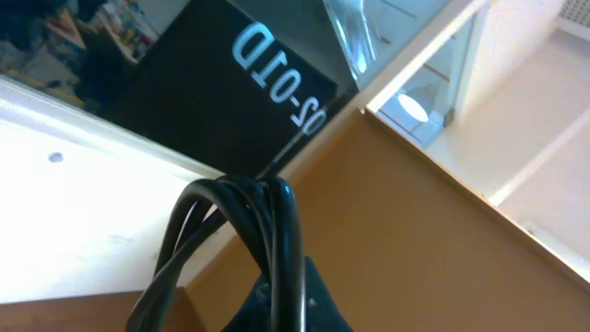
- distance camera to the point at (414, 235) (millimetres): 730
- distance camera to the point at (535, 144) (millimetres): 1578
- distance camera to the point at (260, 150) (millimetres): 823
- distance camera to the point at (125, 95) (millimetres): 487
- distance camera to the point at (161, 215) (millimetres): 660
